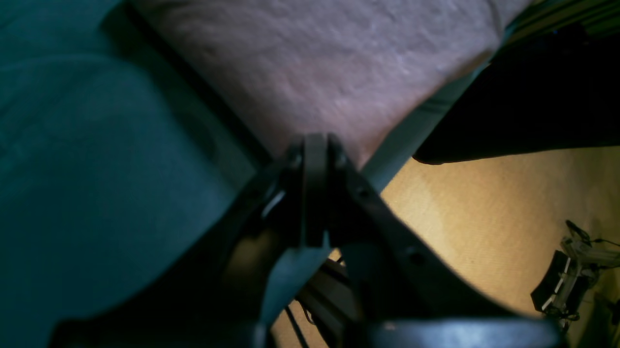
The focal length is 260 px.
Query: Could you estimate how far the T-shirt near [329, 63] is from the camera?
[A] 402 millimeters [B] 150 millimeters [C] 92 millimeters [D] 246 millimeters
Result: [B] 150 millimeters
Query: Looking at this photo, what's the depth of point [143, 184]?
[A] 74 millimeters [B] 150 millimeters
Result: [B] 150 millimeters
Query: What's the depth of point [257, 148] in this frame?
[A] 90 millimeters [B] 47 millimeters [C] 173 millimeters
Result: [C] 173 millimeters
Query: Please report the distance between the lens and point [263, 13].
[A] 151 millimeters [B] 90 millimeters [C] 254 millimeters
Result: [A] 151 millimeters
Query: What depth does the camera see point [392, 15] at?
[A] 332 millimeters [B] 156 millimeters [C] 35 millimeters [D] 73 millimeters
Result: [B] 156 millimeters
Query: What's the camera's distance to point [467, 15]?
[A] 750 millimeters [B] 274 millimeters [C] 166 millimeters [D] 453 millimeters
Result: [C] 166 millimeters
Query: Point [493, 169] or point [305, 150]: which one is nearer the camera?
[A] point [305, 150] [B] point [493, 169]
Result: [A] point [305, 150]
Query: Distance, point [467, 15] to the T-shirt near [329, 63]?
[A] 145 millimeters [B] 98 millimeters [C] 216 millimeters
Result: [B] 98 millimeters
